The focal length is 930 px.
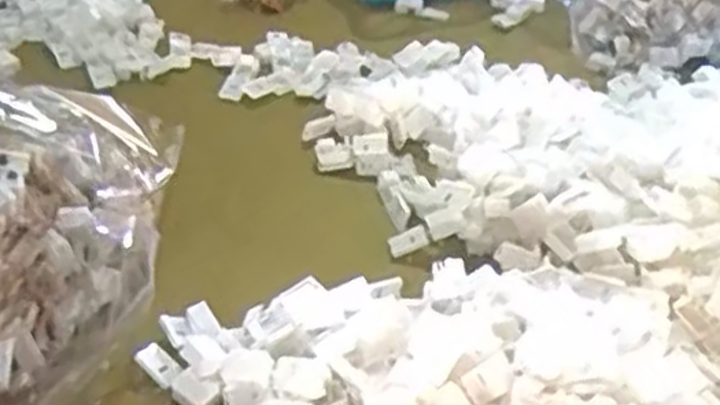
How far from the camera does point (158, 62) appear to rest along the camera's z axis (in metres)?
0.81

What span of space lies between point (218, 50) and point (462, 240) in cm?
31.3

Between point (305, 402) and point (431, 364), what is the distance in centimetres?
7.4

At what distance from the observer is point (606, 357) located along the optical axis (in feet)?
1.73

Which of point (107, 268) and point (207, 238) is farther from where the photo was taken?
point (207, 238)

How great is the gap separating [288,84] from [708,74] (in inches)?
14.75

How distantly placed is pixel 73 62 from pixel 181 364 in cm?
38.0

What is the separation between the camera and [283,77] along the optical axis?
0.80m

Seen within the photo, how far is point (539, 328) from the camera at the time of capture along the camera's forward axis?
53.7 centimetres

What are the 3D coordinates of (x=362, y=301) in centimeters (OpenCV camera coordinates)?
(0.1, 5.9, 55.5)

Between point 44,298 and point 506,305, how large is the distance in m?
0.27

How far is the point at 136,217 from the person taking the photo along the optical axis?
1.830 ft

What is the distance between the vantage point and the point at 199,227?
66.0cm

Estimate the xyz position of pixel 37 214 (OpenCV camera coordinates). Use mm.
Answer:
(-193, 8, 544)

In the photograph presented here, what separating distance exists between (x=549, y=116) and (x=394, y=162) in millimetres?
129

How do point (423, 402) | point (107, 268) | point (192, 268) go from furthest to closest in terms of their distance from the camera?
point (192, 268)
point (107, 268)
point (423, 402)

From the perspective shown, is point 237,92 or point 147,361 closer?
point 147,361

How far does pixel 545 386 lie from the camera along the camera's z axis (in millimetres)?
506

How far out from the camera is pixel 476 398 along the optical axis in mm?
511

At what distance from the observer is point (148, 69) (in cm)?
79.5

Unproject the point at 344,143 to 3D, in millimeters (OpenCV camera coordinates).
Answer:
(-12, -46, 716)

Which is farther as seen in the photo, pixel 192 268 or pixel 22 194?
pixel 192 268

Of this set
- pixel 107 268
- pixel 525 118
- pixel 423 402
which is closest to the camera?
pixel 423 402
